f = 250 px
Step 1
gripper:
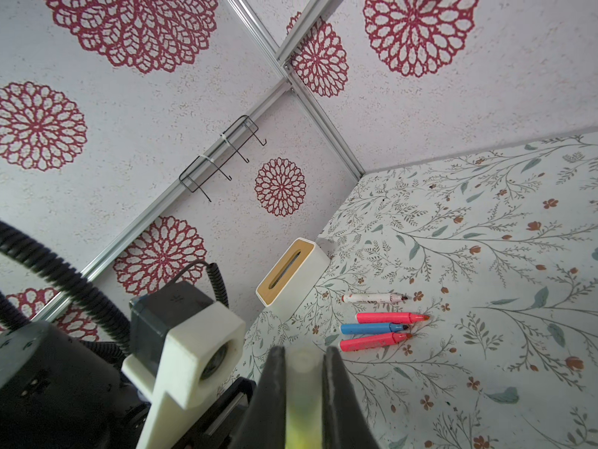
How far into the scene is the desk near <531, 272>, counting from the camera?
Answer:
The depth is 29.8 cm.
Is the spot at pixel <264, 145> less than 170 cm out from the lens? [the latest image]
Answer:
yes
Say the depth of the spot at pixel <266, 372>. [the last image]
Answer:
Depth: 8.0 cm.
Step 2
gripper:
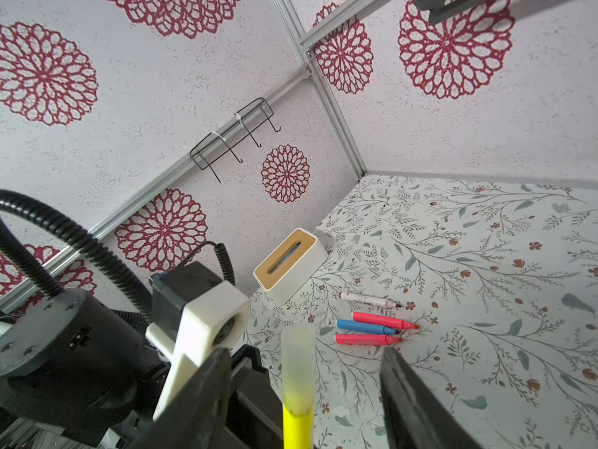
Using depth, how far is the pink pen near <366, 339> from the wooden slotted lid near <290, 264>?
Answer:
Approximately 25.5 cm.
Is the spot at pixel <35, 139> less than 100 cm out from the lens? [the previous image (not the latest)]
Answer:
yes
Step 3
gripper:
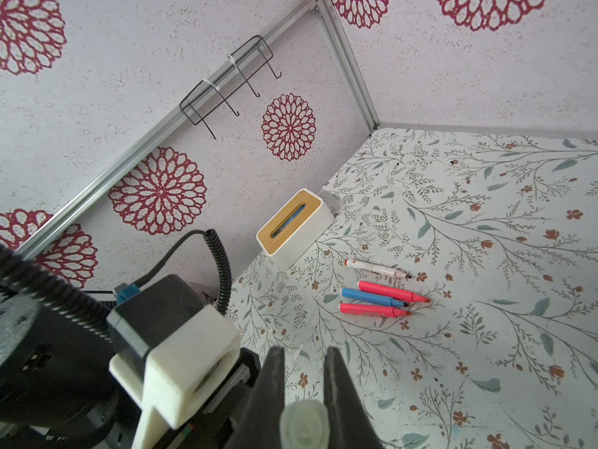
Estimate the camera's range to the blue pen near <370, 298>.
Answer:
Around 42.2 cm.
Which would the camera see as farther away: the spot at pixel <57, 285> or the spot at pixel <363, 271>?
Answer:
I'd go with the spot at pixel <363, 271>.
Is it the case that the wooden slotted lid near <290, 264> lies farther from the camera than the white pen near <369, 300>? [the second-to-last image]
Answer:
yes
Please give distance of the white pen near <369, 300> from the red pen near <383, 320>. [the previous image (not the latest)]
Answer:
roughly 5.2 cm
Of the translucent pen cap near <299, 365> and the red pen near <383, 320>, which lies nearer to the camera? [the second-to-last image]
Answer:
The closer one is the translucent pen cap.
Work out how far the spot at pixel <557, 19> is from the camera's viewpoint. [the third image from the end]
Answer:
Estimated at 33.6 cm.
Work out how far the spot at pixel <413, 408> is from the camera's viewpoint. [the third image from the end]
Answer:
Roughly 29.5 cm.
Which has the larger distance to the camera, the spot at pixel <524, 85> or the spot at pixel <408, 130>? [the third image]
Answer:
The farther one is the spot at pixel <408, 130>.
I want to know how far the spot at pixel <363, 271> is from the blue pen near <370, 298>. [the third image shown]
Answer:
It's about 6.5 cm.
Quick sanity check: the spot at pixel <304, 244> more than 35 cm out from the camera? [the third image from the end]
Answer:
yes
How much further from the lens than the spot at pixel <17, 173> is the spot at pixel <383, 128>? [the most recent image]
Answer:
By about 26.4 cm.
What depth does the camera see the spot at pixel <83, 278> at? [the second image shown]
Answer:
Close to 59.8 cm.
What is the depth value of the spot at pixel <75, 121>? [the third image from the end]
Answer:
Depth: 56.4 cm.
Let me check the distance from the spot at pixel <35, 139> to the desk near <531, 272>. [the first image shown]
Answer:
roughly 90.0 cm
